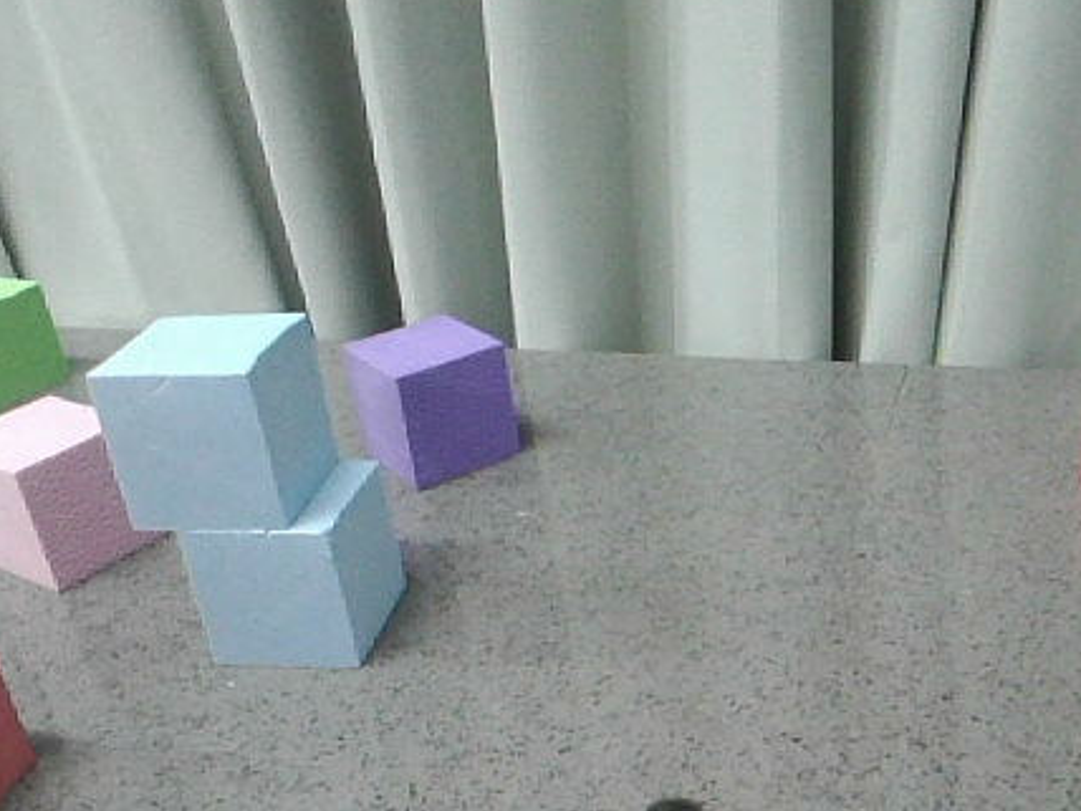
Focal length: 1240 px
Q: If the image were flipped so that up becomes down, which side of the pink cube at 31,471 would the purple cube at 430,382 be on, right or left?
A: right
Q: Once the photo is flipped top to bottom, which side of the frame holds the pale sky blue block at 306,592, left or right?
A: left
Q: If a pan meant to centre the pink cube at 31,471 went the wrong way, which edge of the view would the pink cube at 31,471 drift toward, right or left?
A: left
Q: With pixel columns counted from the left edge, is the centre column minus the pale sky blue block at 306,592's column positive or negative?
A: positive
